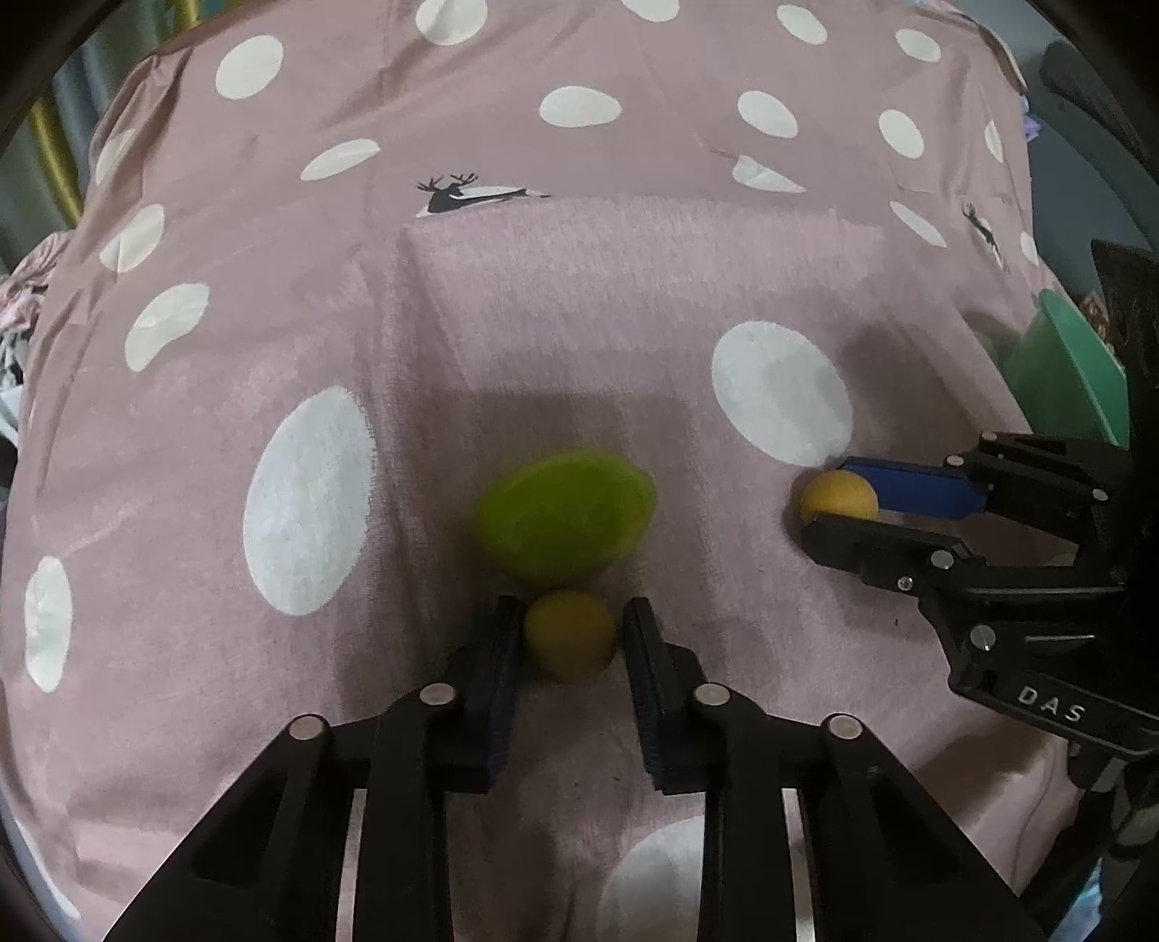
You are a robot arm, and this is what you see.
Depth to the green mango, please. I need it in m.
approx. 0.107 m
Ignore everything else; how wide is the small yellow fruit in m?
approx. 0.023 m
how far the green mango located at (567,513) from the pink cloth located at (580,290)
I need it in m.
approx. 0.105 m
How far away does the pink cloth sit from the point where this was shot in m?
approx. 0.167 m
